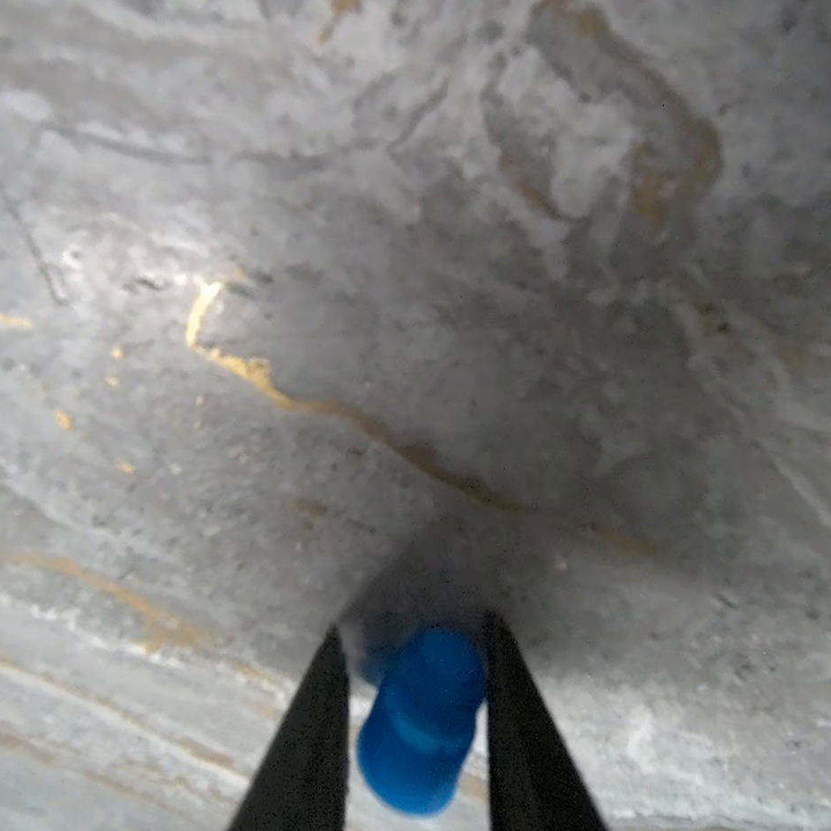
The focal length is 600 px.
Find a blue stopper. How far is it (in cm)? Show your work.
Pixel: (420, 716)
Opposite edges: (374, 703), (474, 737)
Apparent span = sqrt((474 - 374)**2 + (737 - 703)**2) = 106 px
Real span ~ 1.5 cm
Depth = focal length * real span / apparent span = 600 * 1.5 / 106 = 8.5 cm
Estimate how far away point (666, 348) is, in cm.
7.3
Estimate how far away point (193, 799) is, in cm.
10.9
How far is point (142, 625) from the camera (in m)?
0.09
